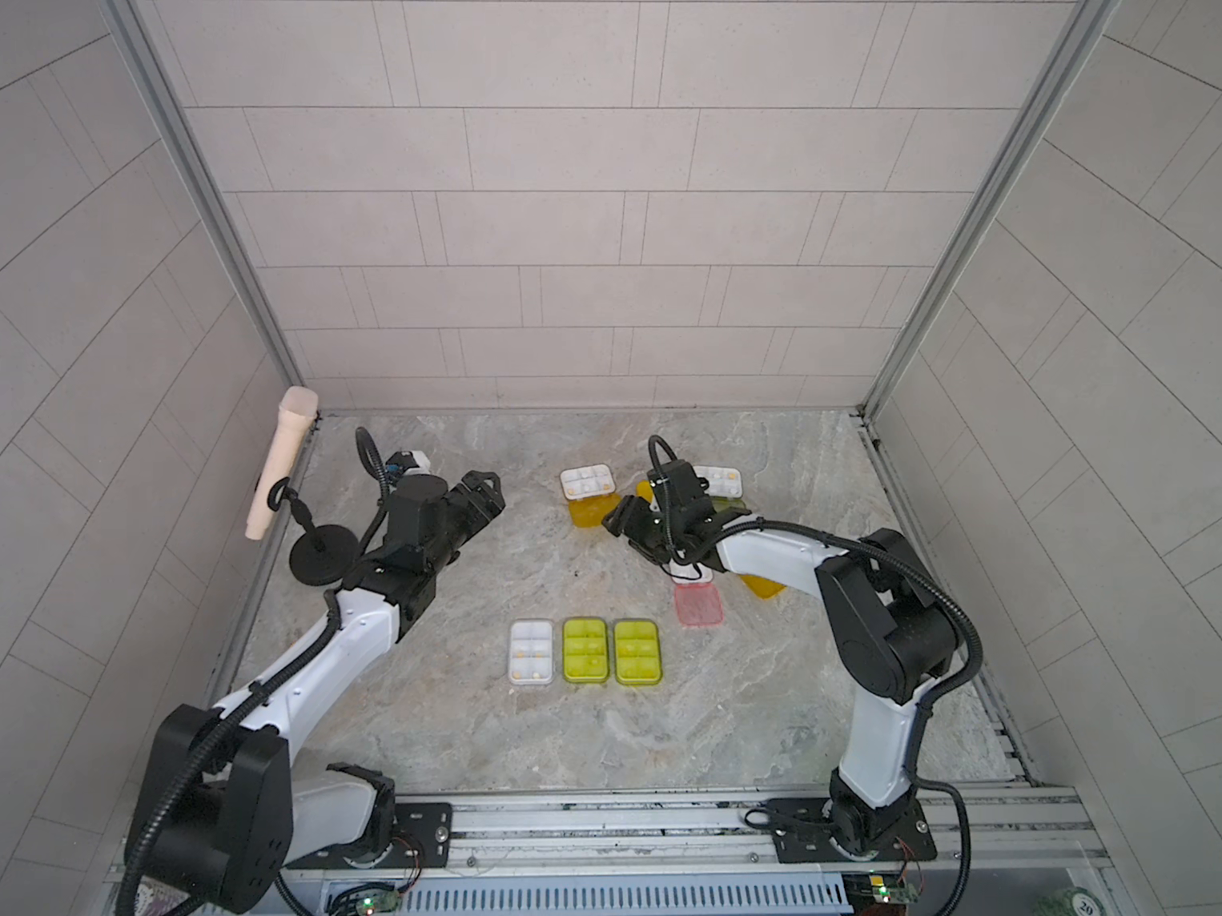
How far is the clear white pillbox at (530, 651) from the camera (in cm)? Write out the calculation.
True span ≈ 10.5 cm
Edge pixels: (530, 615), (530, 687)
Apparent span = 687 − 615 = 72 px
Focal length ≈ 590 px
Distance from the camera = focal length × true span ÷ apparent span = 590 × 10.5 ÷ 72 = 86.0 cm
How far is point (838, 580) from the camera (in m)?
0.516
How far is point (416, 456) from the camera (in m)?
0.778
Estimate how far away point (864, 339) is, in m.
1.127
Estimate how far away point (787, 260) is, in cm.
101.5
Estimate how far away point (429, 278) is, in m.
1.029
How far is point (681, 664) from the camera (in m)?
0.886
